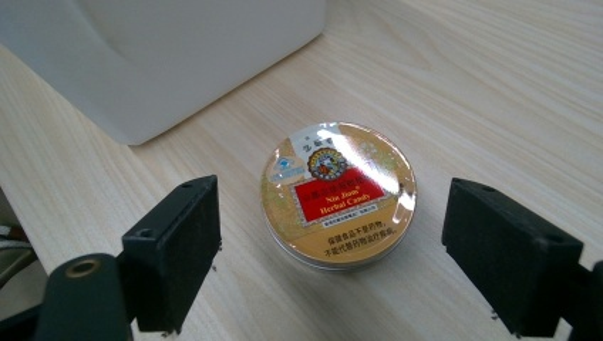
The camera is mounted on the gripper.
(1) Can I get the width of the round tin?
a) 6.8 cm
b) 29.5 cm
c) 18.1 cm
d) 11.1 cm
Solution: a
